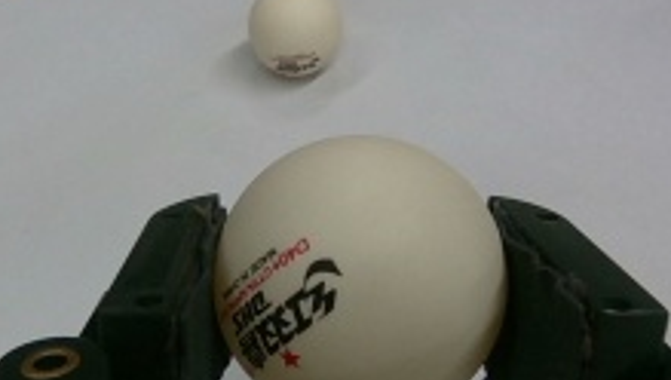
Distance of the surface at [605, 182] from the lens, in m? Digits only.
0.263
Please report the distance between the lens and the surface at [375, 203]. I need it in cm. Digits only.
7.1
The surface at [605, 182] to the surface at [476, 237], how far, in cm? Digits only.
20.7
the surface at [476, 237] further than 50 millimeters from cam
yes
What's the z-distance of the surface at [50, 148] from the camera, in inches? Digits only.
10.7
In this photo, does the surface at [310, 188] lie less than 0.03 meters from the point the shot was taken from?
no
